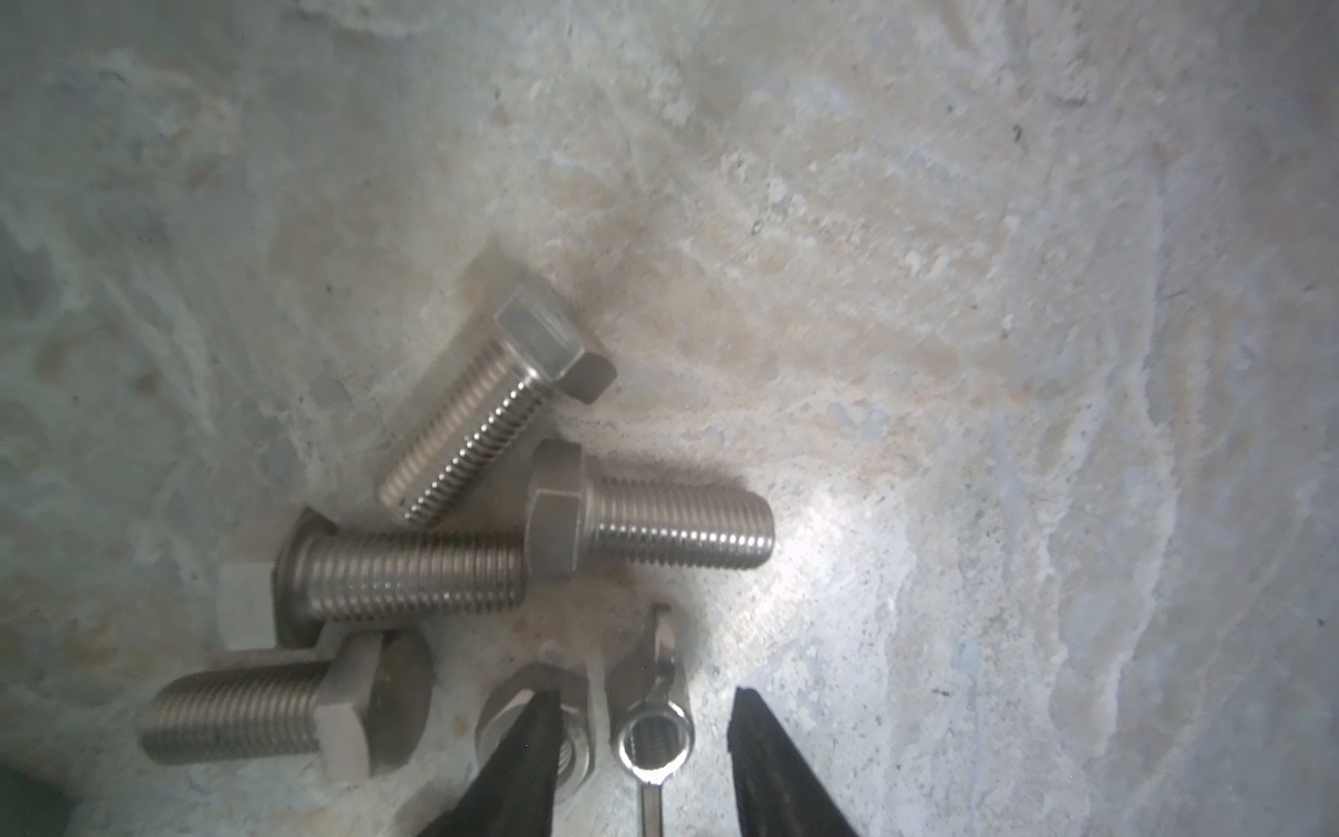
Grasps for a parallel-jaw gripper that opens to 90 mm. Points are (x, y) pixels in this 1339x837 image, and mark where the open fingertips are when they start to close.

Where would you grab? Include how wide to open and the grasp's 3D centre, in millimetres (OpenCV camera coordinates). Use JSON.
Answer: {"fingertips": [[491, 243], [546, 649]], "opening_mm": 78, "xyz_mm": [-26, 3, 95]}

